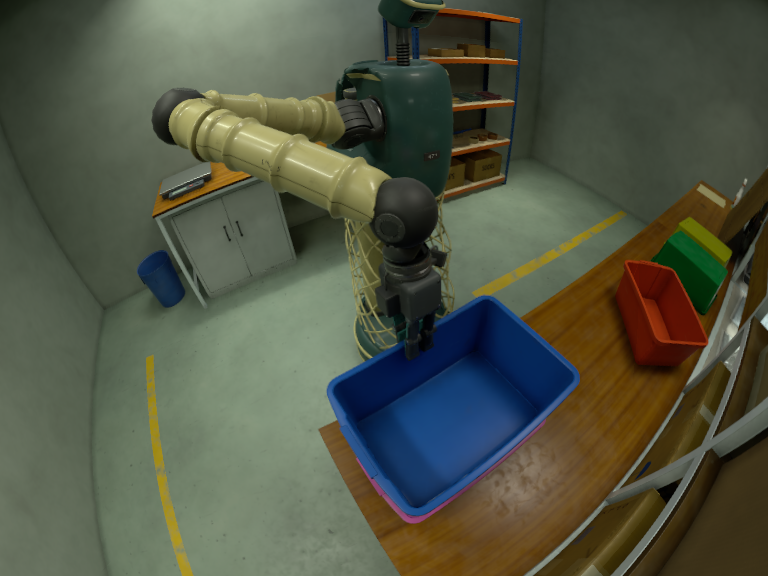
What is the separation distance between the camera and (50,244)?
1561 millimetres

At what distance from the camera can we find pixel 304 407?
5.347 feet

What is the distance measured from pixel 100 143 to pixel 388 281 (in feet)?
8.30

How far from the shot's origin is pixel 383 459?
50.5cm

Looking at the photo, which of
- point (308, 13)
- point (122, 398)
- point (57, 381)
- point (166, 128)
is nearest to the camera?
point (166, 128)

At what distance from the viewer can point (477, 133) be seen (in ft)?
10.04

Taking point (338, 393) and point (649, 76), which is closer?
point (338, 393)

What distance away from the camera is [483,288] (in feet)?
7.17

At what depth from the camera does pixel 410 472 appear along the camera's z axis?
0.48 m

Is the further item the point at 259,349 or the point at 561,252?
the point at 561,252

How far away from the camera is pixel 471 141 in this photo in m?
2.81

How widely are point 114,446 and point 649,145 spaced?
5.14 meters

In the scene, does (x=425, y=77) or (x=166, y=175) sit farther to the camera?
(x=166, y=175)

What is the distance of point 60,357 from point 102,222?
3.605ft

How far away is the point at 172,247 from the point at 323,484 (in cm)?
167.5

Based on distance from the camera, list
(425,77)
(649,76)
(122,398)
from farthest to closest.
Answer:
(649,76), (122,398), (425,77)

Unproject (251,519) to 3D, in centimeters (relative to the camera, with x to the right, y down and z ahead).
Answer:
(-63.2, 110.5, 118.2)

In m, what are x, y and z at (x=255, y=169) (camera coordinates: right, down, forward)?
(-0.171, -0.157, 0.388)

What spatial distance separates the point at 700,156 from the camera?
5.980 feet

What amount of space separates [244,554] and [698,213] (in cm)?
321.9

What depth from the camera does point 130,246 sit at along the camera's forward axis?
6.922ft

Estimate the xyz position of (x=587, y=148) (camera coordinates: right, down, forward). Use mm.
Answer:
(2378, -1630, 3029)

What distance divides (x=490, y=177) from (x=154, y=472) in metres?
3.78
